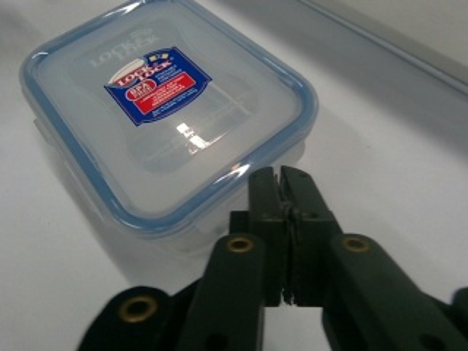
I want to know how far the red-and-blue label is from the camera. I need it in inches. Roughly is fine. Digits only.
5

With the gripper opened to 0.8 inches, will the red-and-blue label fit between the fingers?
No.

